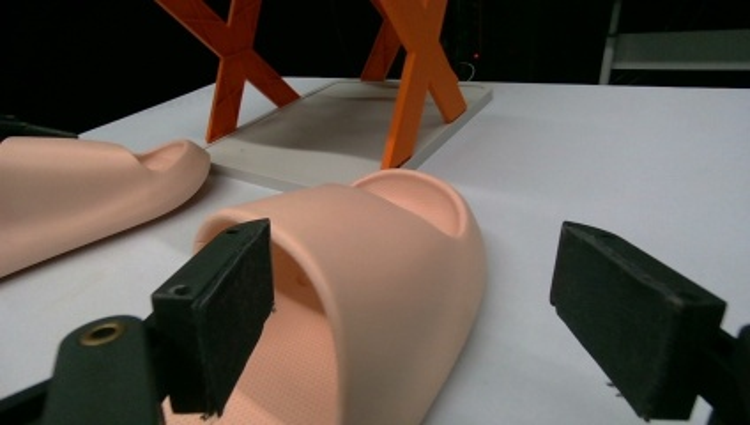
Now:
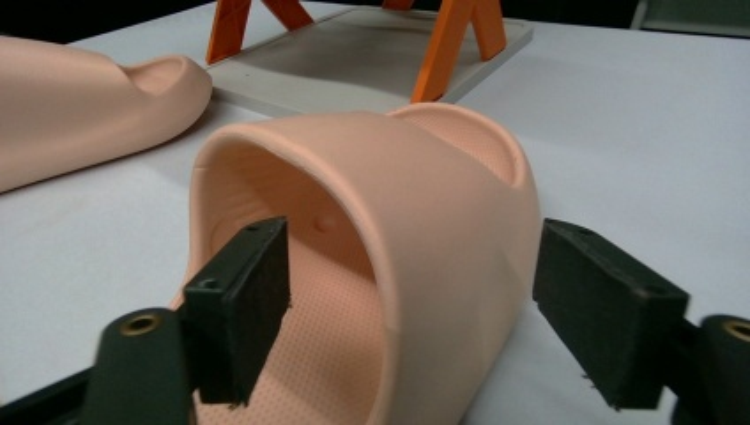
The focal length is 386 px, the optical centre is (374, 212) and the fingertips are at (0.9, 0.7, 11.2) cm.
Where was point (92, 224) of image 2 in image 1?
[108, 293]
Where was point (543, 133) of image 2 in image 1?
[501, 185]
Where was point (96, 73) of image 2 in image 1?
[111, 160]
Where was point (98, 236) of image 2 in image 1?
[113, 304]
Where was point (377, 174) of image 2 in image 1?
[330, 239]
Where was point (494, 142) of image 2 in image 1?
[444, 200]
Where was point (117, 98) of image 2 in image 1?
[128, 177]
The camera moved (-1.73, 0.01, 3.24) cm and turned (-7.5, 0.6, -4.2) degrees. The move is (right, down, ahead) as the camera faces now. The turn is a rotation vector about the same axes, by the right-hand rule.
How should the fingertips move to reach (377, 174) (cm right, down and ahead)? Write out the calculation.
Same point in image 1: (330, 239)
Lens distortion: small
Corrected for the turn = (330, 239) rotated by (7.5, -0.6, 4.2) degrees = (326, 185)
Parallax in x = 326 − 377 = -51 px
Pixels from centre = 326 − 374 = -48 px
Depth = (focal length × move right − pixels from centre × move ahead) ÷ parallax = (386 × (-1.73) − (-48) × 3.24) ÷ (-51) = (-667.78 − (-155.52)) ÷ (-51) = -512.26 ÷ (-51) = 10.0 cm
Right of the camera = (x − centre x) × depth ÷ focal length = (377 − 374) × 10.0 ÷ 386 = 0.1 cm
Down from the camera = (y − centre y) × depth ÷ focal length = (174 − 212) × 10.0 ÷ 386 = -1.0 cm
From the fingertips = (right, down, depth) − fingertips = (0.1, -1.0, 10.0) − (0.9, 0.7, 11.2) = (-0.8, -1.7, -1.2) cm
Between the fingers? no
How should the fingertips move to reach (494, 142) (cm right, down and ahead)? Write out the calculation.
Same point in image 1: (444, 200)
Lens distortion: small
Corrected for the turn = (444, 200) rotated by (7.5, -0.6, 4.2) degrees = (443, 154)
Parallax in x = 443 − 494 = -51 px
Pixels from centre = 443 − 374 = 69 px
Depth = (focal length × move right − pixels from centre × move ahead) ÷ parallax = (386 × (-1.73) − 69 × 3.24) ÷ (-51) = (-667.78 − 223.56) ÷ (-51) = -891.34 ÷ (-51) = 17.5 cm
Right of the camera = (x − centre x) × depth ÷ focal length = (494 − 374) × 17.5 ÷ 386 = 5.4 cm
Down from the camera = (y − centre y) × depth ÷ focal length = (142 − 212) × 17.5 ÷ 386 = -3.2 cm
From the fingertips = (right, down, depth) − fingertips = (5.4, -3.2, 17.5) − (0.9, 0.7, 11.2) = (4.5, -3.9, 6.3) cm
Between the fingers? no
